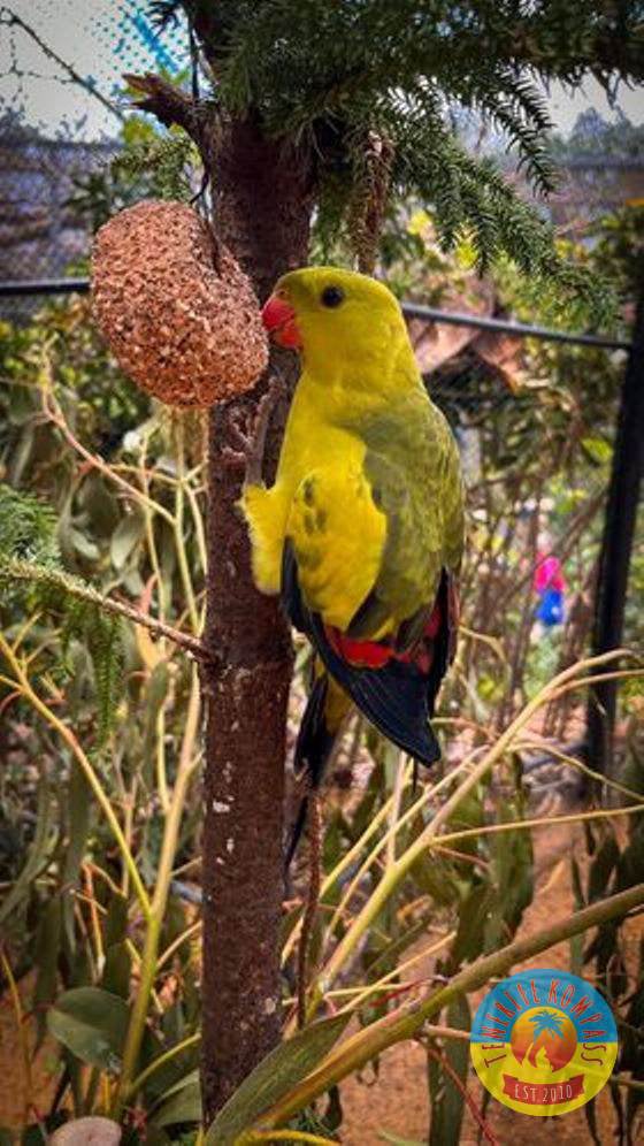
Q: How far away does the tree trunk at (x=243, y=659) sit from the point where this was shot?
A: That's 98.4 cm.
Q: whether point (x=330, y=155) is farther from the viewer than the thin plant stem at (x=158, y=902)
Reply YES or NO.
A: NO
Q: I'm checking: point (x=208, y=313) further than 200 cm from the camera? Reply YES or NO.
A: NO
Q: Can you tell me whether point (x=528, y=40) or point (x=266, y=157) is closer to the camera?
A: Point (x=528, y=40) is closer to the camera.
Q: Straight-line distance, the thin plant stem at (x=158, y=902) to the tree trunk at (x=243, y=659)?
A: ~29.5 cm
